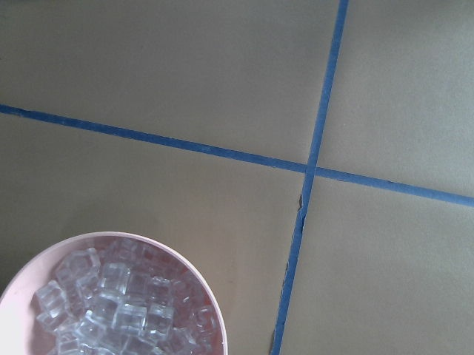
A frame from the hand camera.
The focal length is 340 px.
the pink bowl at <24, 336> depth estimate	32 cm
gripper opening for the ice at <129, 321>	3 cm
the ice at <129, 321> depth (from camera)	32 cm
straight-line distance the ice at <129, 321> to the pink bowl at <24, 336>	10 cm
